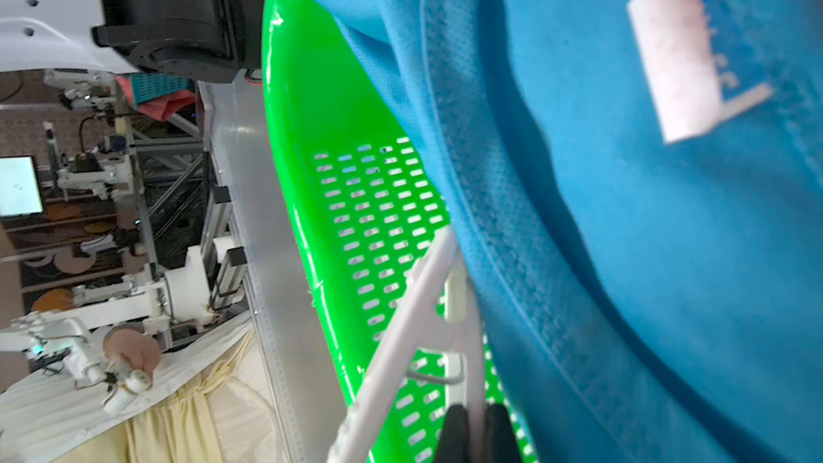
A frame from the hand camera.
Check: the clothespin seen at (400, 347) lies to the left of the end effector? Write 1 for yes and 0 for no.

1

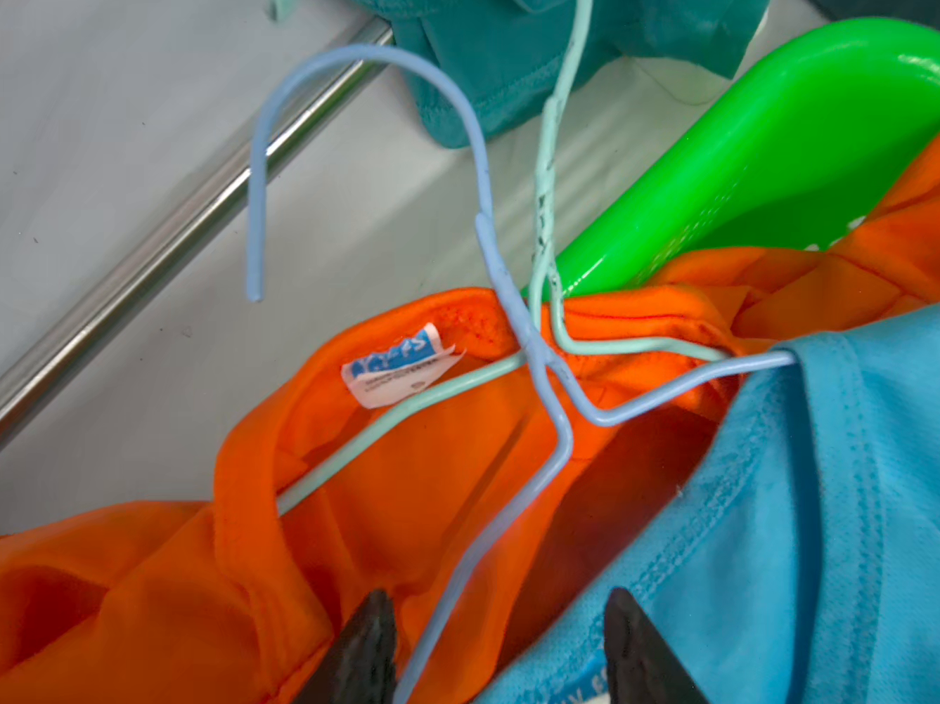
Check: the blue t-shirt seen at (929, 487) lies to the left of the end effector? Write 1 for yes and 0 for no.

0

